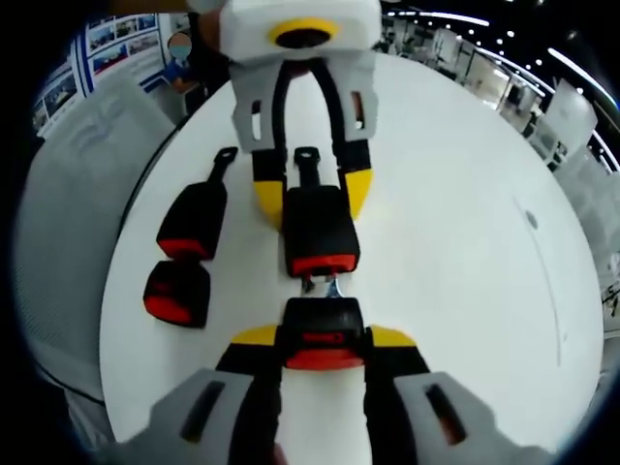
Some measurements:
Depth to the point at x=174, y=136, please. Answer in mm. 274 mm
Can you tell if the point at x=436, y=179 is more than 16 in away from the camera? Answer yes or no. No
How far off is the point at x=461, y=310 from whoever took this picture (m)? 0.137 m
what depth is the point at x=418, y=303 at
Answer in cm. 14.2 cm
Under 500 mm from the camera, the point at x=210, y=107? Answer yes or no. Yes
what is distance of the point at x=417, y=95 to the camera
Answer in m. 0.411 m
